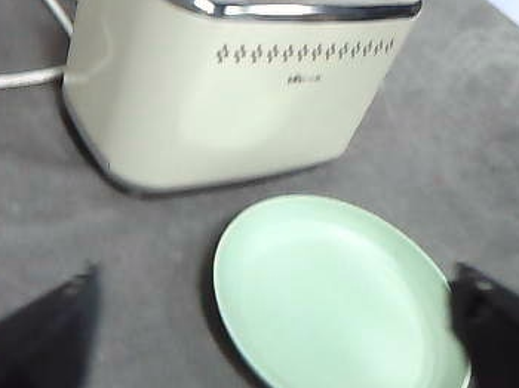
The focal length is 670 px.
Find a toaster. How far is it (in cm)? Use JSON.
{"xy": [205, 77], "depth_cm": 44.4}
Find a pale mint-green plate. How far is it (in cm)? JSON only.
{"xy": [331, 299], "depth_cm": 49.9}
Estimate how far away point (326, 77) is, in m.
0.506
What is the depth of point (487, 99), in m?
0.859
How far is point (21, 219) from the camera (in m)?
0.468
